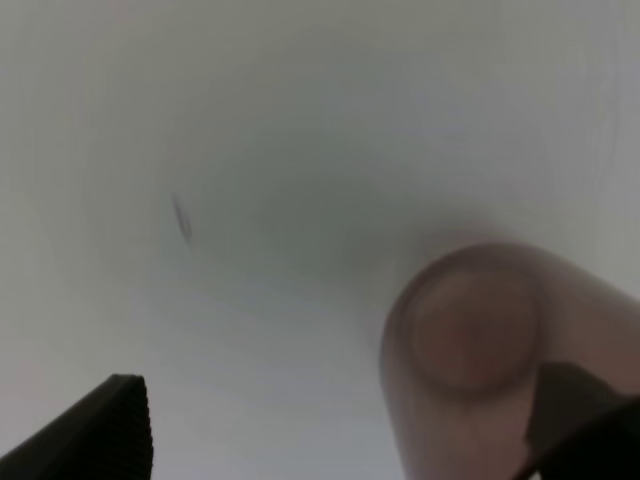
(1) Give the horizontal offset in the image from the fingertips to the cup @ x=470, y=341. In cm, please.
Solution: 3.8 to the right
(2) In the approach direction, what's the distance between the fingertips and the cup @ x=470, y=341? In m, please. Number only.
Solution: 0.047
